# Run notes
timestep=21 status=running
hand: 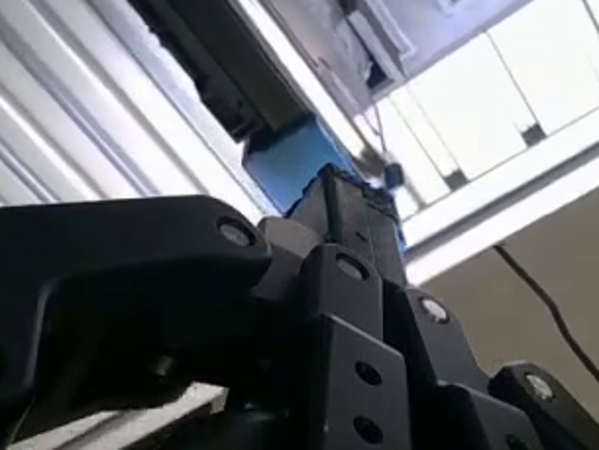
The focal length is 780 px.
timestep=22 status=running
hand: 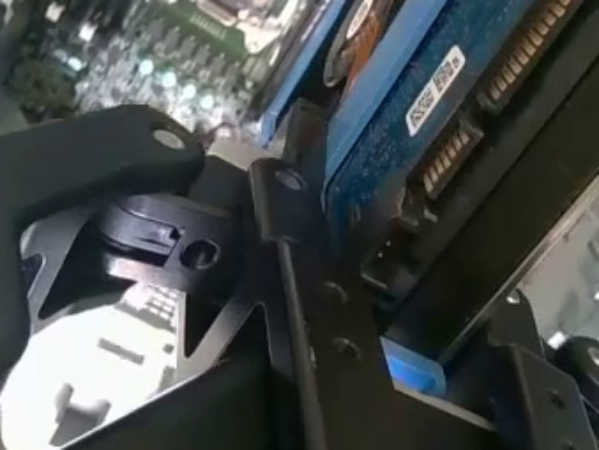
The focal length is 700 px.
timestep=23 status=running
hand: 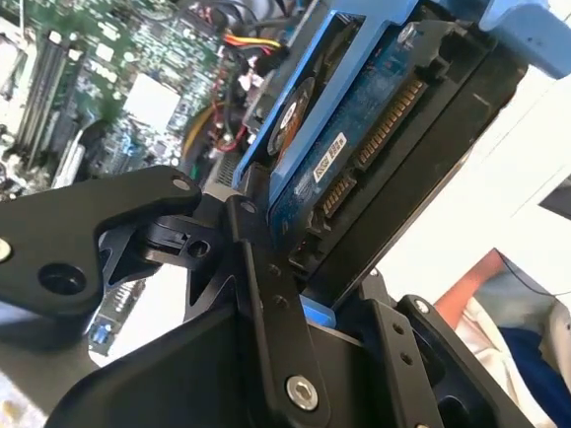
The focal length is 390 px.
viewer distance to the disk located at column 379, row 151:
96 mm.
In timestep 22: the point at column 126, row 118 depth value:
105 mm.
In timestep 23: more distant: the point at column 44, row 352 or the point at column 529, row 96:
The point at column 529, row 96.
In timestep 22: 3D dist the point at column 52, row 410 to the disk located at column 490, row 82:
613 mm.
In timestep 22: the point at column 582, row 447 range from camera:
86 mm.
